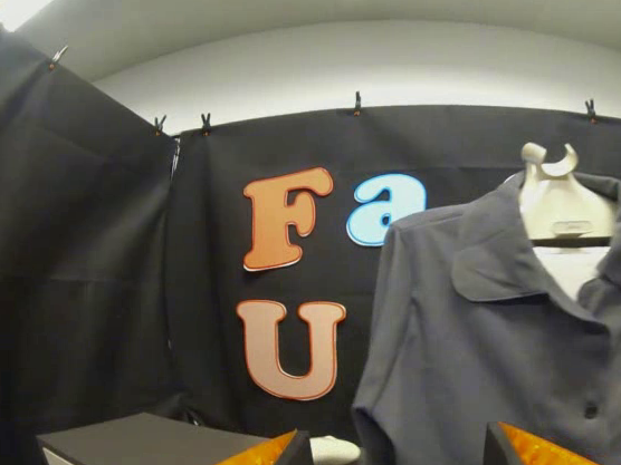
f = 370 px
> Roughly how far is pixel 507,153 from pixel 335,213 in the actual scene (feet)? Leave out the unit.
2
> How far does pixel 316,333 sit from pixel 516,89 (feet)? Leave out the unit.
6
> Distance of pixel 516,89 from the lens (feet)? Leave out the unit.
6
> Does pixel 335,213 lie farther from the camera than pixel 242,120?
No.
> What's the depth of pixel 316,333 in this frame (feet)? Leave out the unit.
4
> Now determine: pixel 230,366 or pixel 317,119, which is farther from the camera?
pixel 317,119
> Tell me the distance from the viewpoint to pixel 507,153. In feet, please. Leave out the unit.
4
